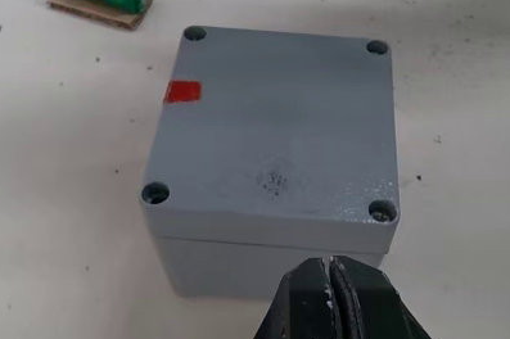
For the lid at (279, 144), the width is 7.0 cm.
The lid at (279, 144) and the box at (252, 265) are 3.8 cm apart.
